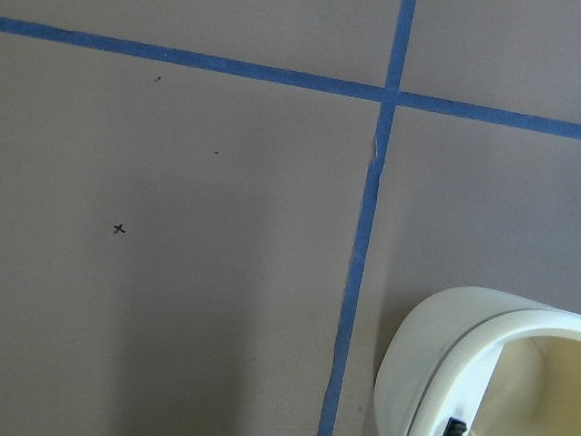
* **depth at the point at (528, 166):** 35.6 cm
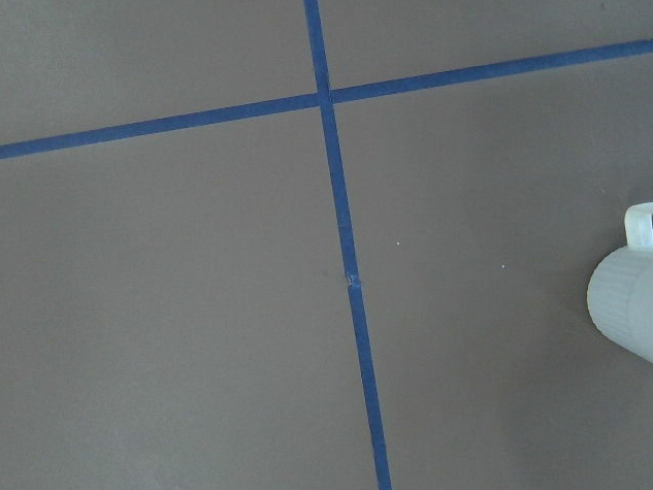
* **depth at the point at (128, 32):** 35.4 cm
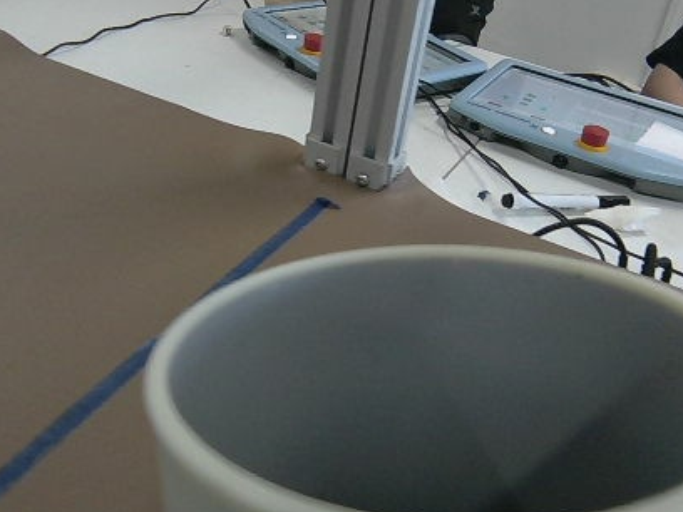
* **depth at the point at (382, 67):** 48.9 cm
